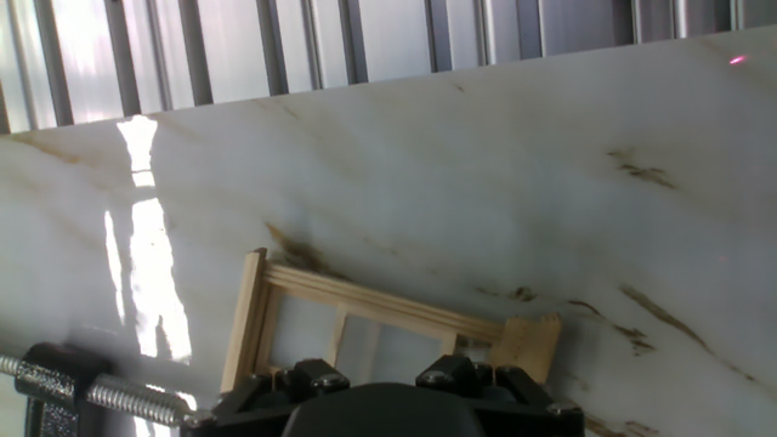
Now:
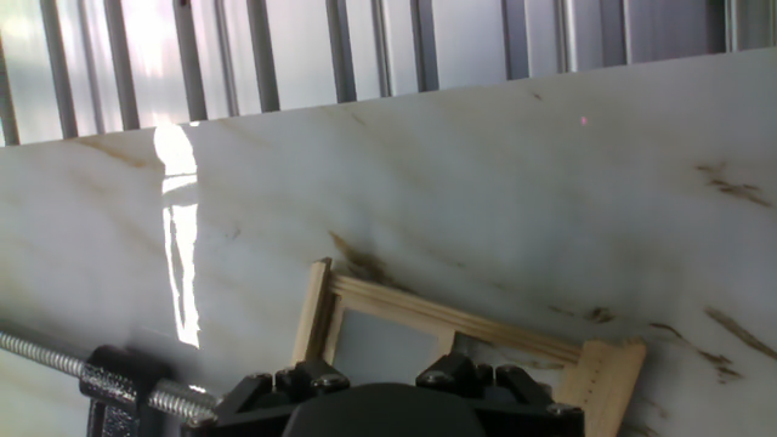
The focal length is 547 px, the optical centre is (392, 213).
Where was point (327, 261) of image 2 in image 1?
[261, 251]
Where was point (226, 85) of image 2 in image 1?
[159, 80]
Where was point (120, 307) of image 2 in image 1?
[58, 305]
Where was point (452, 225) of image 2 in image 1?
[384, 213]
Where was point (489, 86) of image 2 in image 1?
[417, 79]
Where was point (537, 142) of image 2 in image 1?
[461, 132]
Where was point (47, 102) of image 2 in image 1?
out of view
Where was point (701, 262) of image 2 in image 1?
[613, 242]
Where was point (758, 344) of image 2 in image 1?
[668, 317]
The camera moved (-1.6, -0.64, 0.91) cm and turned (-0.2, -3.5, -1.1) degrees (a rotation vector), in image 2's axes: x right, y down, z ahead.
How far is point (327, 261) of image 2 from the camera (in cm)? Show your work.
In image 1: (261, 251)
Lens distortion: small
Without the rotation = (261, 251) rotated by (0.2, 3.5, 1.1) degrees = (295, 246)
Parallax in x = 295 − 327 = -32 px
Pixels from centre = 295 − 392 = -97 px
Depth = (focal length × move right − pixels from centre × move ahead) ÷ parallax = (547 × (-1.6) − (-97) × 0.91) ÷ (-32) = (-875.2 − (-88.27)) ÷ (-32) = -786.93 ÷ (-32) = 24.6 cm
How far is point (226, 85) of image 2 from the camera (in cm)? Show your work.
In image 1: (159, 80)
Lens distortion: small
Without the rotation = (159, 80) rotated by (0.2, 3.5, 1.1) degrees = (200, 77)
Parallax in x = 200 − 226 = -26 px
Pixels from centre = 200 − 392 = -192 px
Depth = (focal length × move right − pixels from centre × move ahead) ÷ parallax = (547 × (-1.6) − (-192) × 0.91) ÷ (-26) = (-875.2 − (-174.72)) ÷ (-26) = -700.48 ÷ (-26) = 26.9 cm
